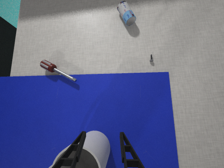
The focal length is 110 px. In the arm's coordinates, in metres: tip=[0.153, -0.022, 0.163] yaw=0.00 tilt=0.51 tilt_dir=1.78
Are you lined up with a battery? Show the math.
Battery: at (126, 13)
Spot straight below the gripper: (112, 120)
Error right in the picture ≈ 0.035 m
Error up in the picture ≈ 0.294 m
Picture right, in the arm's axes = (cos(yaw), sin(yaw)) = (cos(0.00), sin(0.00)) = (1.000, 0.000)
Picture up, in the arm's axes = (-sin(yaw), cos(yaw)) = (0.000, 1.000)
Move = error right × picture right + error up × picture up = 0.035 × (1.000, 0.000) + 0.294 × (0.000, 1.000) = (0.035, 0.294) m
New position = tip + move = (0.153, -0.022) + (0.035, 0.294) = (0.188, 0.272) m
Length of the move = √(0.035² + 0.294²) = 0.296 m
Lined up (within 0.02 m)? 0.296 ≥ 0.02, so no
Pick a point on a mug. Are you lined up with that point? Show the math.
Mug: at (95, 147)
Spot straight below the gripper: (112, 120)
Error right in the picture ≈ -0.021 m
Error up in the picture ≈ -0.035 m
Picture right, in the arm's axes = (cos(yaw), sin(yaw)) = (cos(0.00), sin(0.00)) = (1.000, 0.000)
Picture up, in the arm's axes = (-sin(yaw), cos(yaw)) = (0.000, 1.000)
Move = error right × picture right + error up × picture up = -0.021 × (1.000, 0.000) + (-0.035) × (0.000, 1.000) = (-0.021, -0.035) m
New position = tip + move = (0.153, -0.022) + (-0.021, -0.035) = (0.132, -0.057) m
Length of the move = √((-0.021)² + (-0.035)²) = 0.041 m
Lined up (within 0.02 m)? 0.041 ≥ 0.02, so no
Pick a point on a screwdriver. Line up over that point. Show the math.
Screwdriver: at (53, 68)
Spot straight below the gripper: (112, 120)
Error right in the picture ≈ -0.169 m
Error up in the picture ≈ 0.136 m
Picture right, in the arm's axes = (cos(yaw), sin(yaw)) = (cos(0.00), sin(0.00)) = (1.000, 0.000)
Picture up, in the arm's axes = (-sin(yaw), cos(yaw)) = (0.000, 1.000)
Move = error right × picture right + error up × picture up = -0.169 × (1.000, 0.000) + 0.136 × (0.000, 1.000) = (-0.169, 0.136) m
New position = tip + move = (0.153, -0.022) + (-0.169, 0.136) = (-0.016, 0.114) m
Length of the move = √((-0.169)² + 0.136²) = 0.217 m
Lined up already (within 0.02 m)? 0.217 ≥ 0.02, so no
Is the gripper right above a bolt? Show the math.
Bolt: at (151, 59)
Spot straight below the gripper: (112, 120)
Error right in the picture ≈ 0.103 m
Error up in the picture ≈ 0.163 m
Picture right, in the arm's axes = (cos(yaw), sin(yaw)) = (cos(0.00), sin(0.00)) = (1.000, 0.000)
Picture up, in the arm's axes = (-sin(yaw), cos(yaw)) = (0.000, 1.000)
Move = error right × picture right + error up × picture up = 0.103 × (1.000, 0.000) + 0.163 × (0.000, 1.000) = (0.103, 0.163) m
New position = tip + move = (0.153, -0.022) + (0.103, 0.163) = (0.256, 0.141) m
Length of the move = √(0.103² + 0.163²) = 0.193 m
Lined up (within 0.02 m)? 0.193 ≥ 0.02, so no
